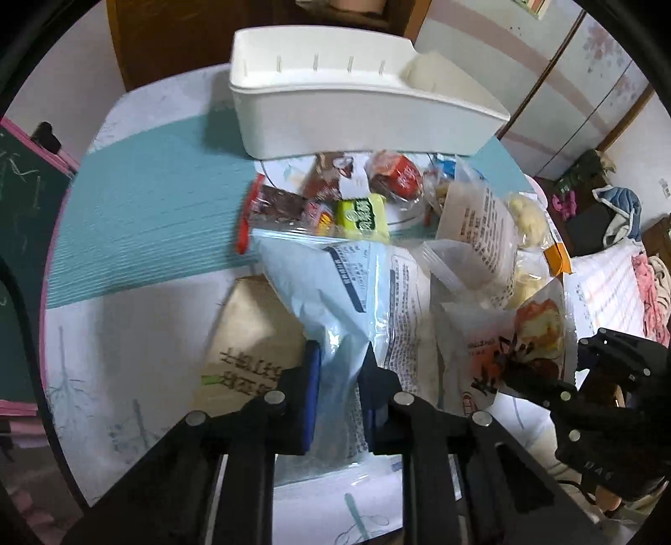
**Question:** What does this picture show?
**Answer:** A black gripper reaches toward a pile of packaged snacks on a table, with an open white plastic bin behind them and another black gripper at the right.

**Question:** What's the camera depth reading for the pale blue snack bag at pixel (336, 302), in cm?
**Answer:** 11.8 cm

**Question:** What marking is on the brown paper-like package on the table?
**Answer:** Dark printed lettering

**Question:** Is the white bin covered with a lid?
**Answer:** No, it's open.

